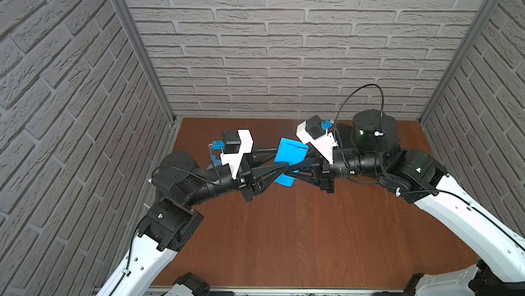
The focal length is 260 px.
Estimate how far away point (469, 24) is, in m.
0.919
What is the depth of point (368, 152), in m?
0.470
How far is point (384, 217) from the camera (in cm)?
93.5
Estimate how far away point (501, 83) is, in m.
0.816
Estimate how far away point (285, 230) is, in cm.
89.9
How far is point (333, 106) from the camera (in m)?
1.221
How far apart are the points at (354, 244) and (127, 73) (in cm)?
97.5
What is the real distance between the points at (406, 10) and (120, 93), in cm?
99.9
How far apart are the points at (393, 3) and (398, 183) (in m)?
0.708
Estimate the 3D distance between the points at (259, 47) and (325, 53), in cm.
25.3
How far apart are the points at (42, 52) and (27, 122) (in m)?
0.161
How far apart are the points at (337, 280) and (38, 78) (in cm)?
92.7
